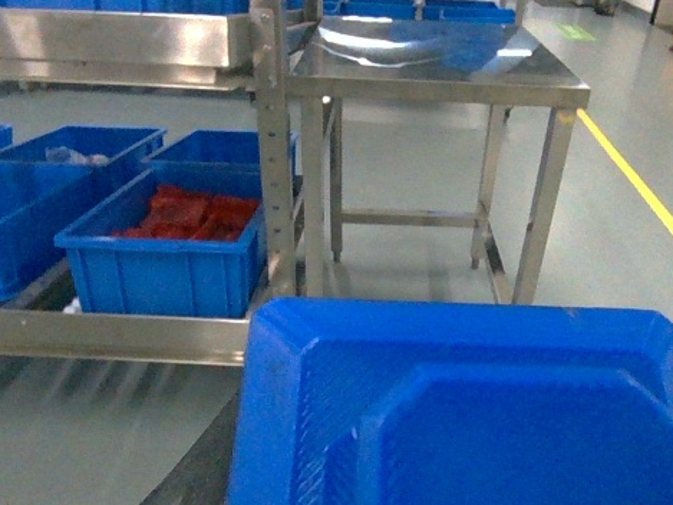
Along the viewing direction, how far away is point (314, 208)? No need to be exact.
Point (314, 208) sits about 47 inches away.
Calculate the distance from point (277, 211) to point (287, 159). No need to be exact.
My estimate is 5 inches.
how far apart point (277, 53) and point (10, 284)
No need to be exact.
Approximately 28 inches.
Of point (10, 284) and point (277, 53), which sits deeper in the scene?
The farther one is point (10, 284).
